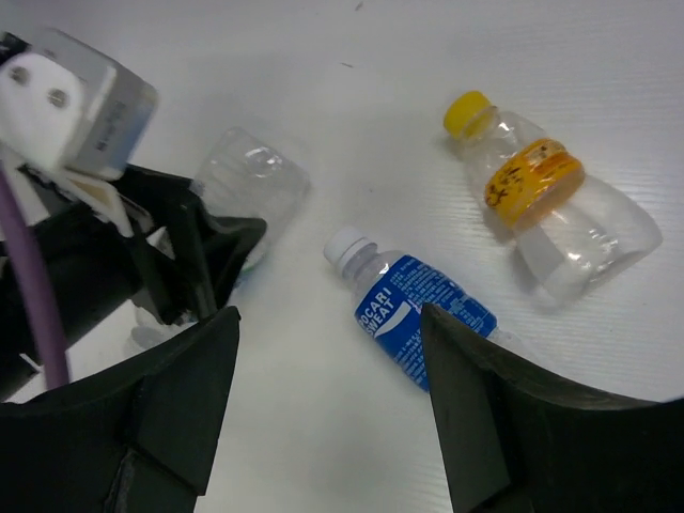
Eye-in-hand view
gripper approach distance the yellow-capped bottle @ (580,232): 88 mm.
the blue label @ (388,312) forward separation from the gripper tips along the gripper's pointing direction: 57 mm.
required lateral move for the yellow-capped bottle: Right.
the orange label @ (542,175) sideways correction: Right: 119 mm.
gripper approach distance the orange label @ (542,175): 109 mm.
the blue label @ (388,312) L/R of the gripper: Right.
